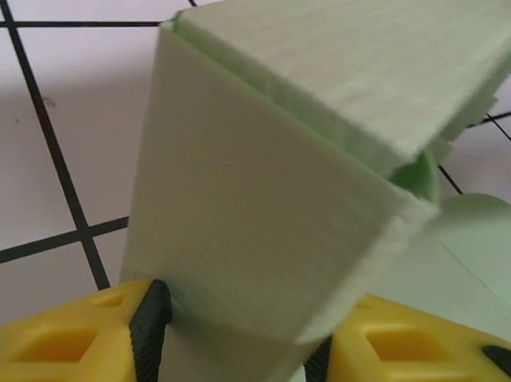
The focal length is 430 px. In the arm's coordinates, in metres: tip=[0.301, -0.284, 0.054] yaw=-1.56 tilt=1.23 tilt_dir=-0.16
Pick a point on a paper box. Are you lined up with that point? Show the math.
Paper box: at (314, 152)
Going straight down, the gripper lands at: (231, 299)
Offset right in the picture ≈ -0.014 m, ignoring height (the point only appears right of the landing spot because of the viewpoint)
Offset up in the picture ≈ -0.004 m
Picture right, in the arm's axes = (cos(yaw), sin(yaw)) = (cos(-1.56), sin(-1.56)) = (0.011, -1.000)
Picture up, in the arm's axes = (-sin(yaw), cos(yaw)) = (1.000, 0.011)
Move = offset right × picture right + offset up × picture up = -0.014 × (0.011, -1.000) + (-0.004) × (1.000, 0.011) = (-0.004, 0.014) m
New position = tip + move = (0.301, -0.284) + (-0.004, 0.014) = (0.297, -0.270) m
Length of the move = √((-0.004)² + 0.014²) = 0.015 m
Lined up (within 0.02 m)? 0.015 < 0.02, so yes
